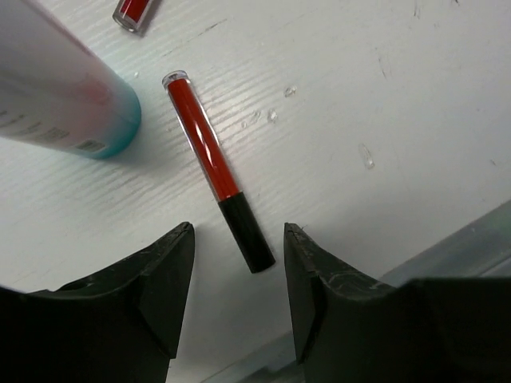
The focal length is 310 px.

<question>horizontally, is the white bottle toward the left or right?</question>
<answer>left</answer>
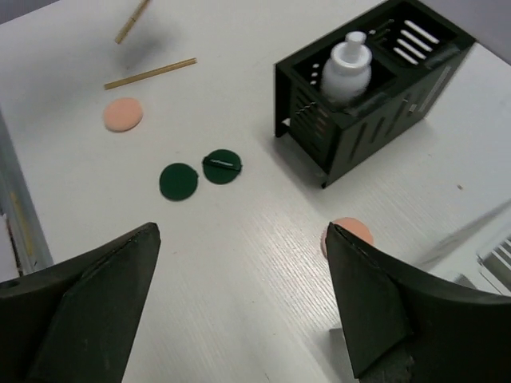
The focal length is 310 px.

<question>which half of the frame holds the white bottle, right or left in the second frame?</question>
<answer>right</answer>
